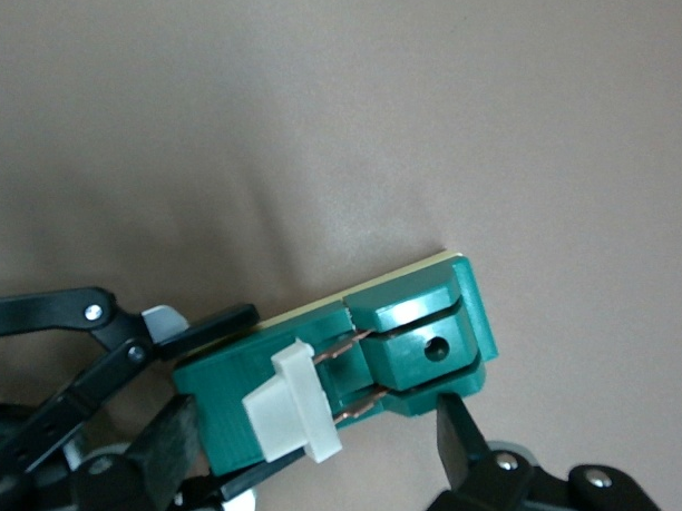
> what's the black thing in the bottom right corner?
a gripper finger
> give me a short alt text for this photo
black gripper fingers around a green plastic part with a white piece on it, against a plain beige-grey surface.
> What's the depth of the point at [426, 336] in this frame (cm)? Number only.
14.5
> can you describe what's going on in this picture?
a green plastic part with a white piece and a couple of copper-colored strips on it is sitting at an angle against a plain beige-grey surface. black jointed gripper parts reach in from the bottom left and bottom right, with the left one up against the part. soft shadows fall across the surface on the left.
